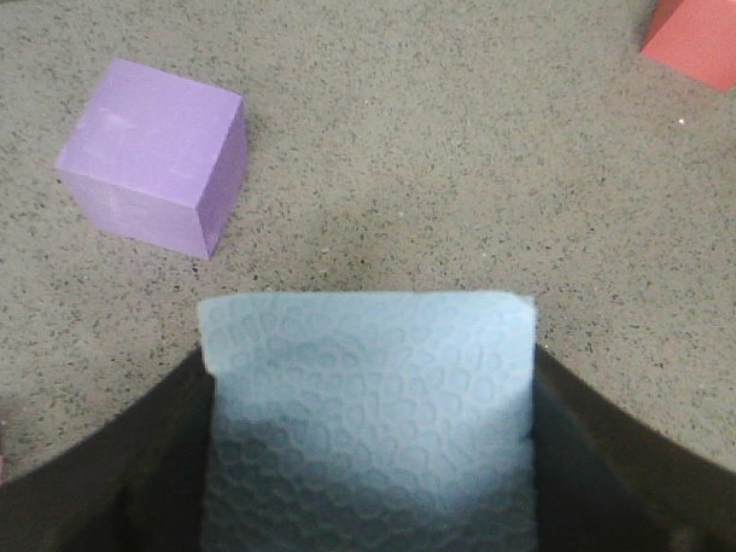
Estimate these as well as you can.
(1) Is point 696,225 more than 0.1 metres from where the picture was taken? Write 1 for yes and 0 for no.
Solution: 1
